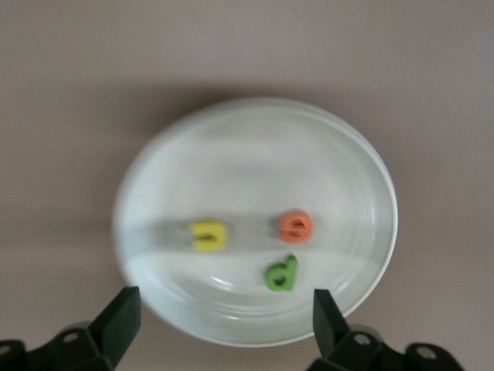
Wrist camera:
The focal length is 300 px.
**Question:** To center the beige plate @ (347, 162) on the gripper's axis, what sideways and vertical motion is required, in inches?
**Answer:** right by 3.2 inches, up by 2.8 inches

